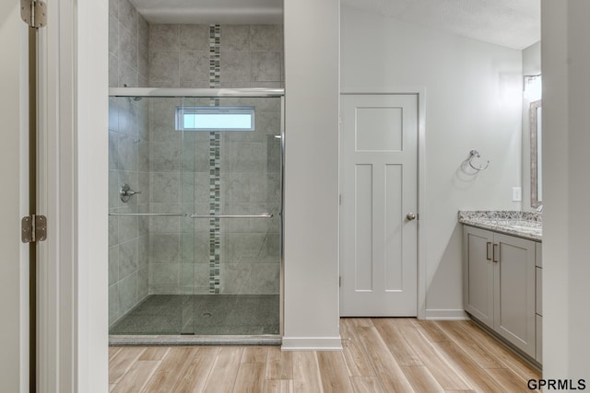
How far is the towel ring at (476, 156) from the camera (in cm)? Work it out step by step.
Edge pixels: (469, 152), (487, 168)
True size: about 21.8 cm
Apparent size = sqrt((487 - 469)^2 + (168 - 152)^2) = 24 px
Focal length: about 340 px
Distance from the camera = focal length * true size / apparent size = 340 * 21.8 / 24 = 308.8 cm
